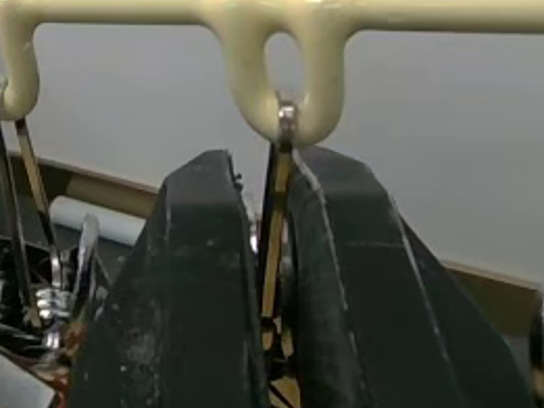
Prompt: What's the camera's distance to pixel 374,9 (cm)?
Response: 9.0 centimetres

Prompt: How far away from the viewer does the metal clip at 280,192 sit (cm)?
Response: 9.9 centimetres

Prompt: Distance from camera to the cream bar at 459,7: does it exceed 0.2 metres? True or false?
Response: False

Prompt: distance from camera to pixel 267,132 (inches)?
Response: 3.9 inches

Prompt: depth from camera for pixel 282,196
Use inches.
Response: 3.9 inches

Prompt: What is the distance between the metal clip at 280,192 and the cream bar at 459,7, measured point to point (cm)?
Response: 3.0 centimetres

